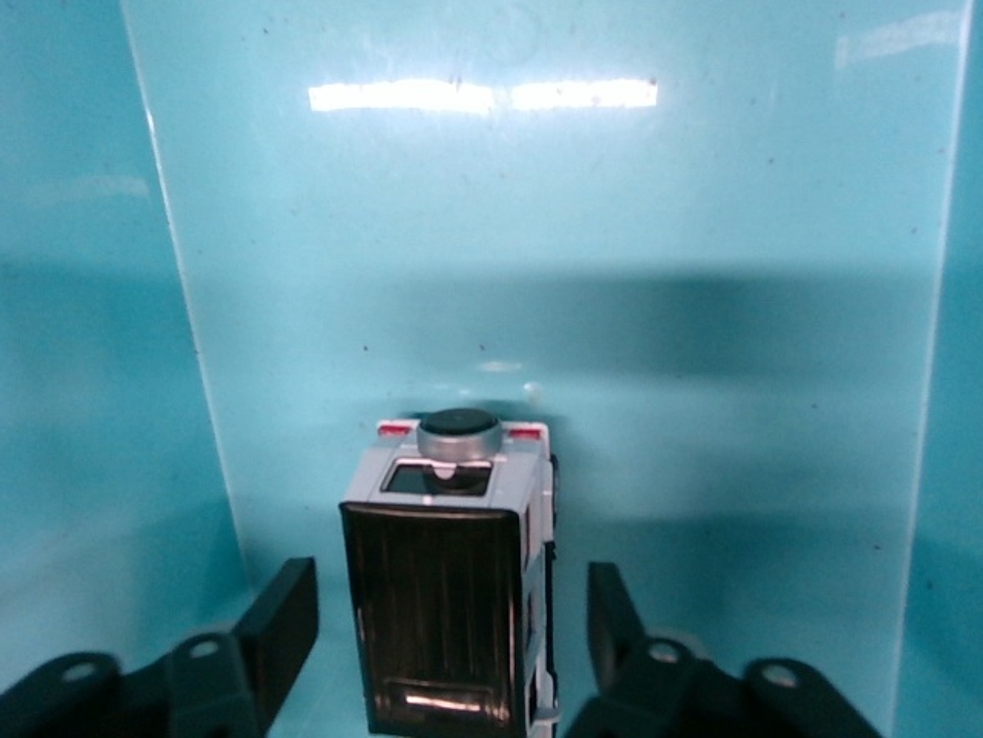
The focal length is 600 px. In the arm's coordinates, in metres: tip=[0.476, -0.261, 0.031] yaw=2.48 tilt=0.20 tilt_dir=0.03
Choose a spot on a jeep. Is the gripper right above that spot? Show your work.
Jeep: pixel (447, 592)
Spot straight below the gripper: (456, 587)
Gap right in the image ≈ 0.002 m
Gap up in the image ≈ 0.013 m
Image right, in the arm's axes = (cos(yaw), sin(yaw)) = (cos(2.48), sin(2.48)) = (-0.789, 0.614)
Image up, in the arm's axes = (-sin(yaw), cos(yaw)) = (-0.614, -0.789)
Move = gap right * image right + gap up * image up = 0.002 * (-0.789, 0.614) + 0.013 * (-0.614, -0.789) = (-0.010, -0.009) m
Target = tip + move = (0.476, -0.261) + (-0.010, -0.009) = (0.466, -0.270) m
Distance to move = sqrt((-0.010)^2 + (-0.009)^2) = 0.013 m
Lined up (within 0.02 m)? 0.013 < 0.02, so yes
